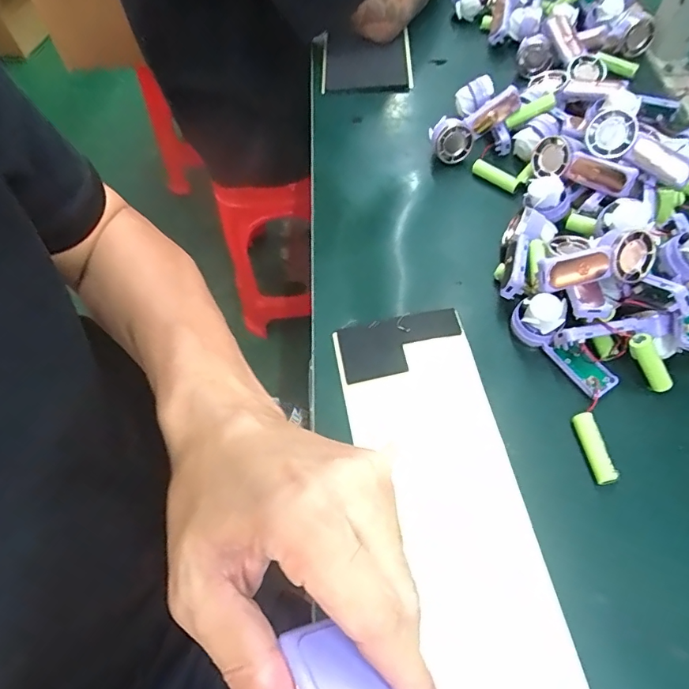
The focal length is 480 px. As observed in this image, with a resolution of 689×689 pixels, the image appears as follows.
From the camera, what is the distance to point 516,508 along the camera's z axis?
0.327m

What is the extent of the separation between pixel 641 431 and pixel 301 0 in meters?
0.647

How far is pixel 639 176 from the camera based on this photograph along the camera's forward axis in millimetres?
412

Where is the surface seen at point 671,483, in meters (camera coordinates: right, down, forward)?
(0.227, 0.097, 0.330)

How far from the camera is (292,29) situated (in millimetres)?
665

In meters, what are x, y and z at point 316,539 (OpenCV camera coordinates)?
(-0.009, 0.063, 0.157)

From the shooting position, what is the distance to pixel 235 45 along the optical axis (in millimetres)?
687

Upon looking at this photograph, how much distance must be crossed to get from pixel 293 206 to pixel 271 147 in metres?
0.229

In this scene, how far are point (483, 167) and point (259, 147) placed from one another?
1.413 feet

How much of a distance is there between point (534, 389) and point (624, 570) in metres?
0.137

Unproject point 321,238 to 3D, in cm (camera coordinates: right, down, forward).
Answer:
(-2.3, -11.1, 50.9)

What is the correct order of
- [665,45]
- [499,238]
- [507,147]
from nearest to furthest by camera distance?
[499,238]
[507,147]
[665,45]

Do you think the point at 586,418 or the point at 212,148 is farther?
the point at 212,148

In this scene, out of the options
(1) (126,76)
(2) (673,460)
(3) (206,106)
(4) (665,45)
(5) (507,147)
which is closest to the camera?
(2) (673,460)

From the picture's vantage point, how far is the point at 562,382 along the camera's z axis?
376 millimetres

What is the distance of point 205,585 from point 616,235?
0.355 meters

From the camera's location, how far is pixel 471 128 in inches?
19.64

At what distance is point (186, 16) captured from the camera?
0.669 m

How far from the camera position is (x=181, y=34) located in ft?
2.266

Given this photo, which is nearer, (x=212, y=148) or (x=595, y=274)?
(x=595, y=274)

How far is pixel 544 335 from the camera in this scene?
379 mm

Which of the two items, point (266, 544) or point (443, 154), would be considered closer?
point (266, 544)

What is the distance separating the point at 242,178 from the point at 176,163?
776mm
